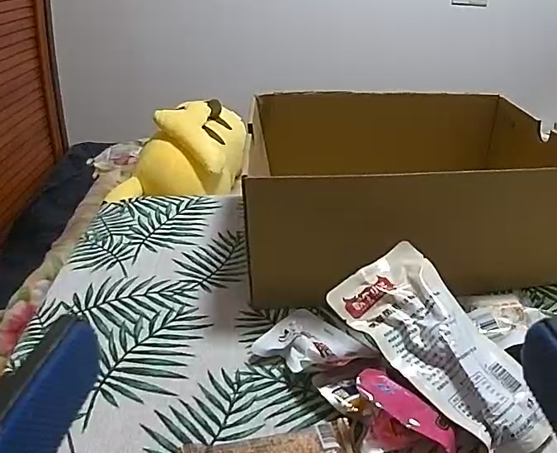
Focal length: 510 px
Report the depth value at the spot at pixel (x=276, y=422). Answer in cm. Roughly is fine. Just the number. 32
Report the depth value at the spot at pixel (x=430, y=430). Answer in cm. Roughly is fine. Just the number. 27
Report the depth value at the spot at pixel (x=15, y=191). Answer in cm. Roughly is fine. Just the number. 103
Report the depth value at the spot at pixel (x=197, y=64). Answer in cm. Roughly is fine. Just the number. 214
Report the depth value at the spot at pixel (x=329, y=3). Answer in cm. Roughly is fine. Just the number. 201
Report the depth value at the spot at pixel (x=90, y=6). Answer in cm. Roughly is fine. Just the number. 200
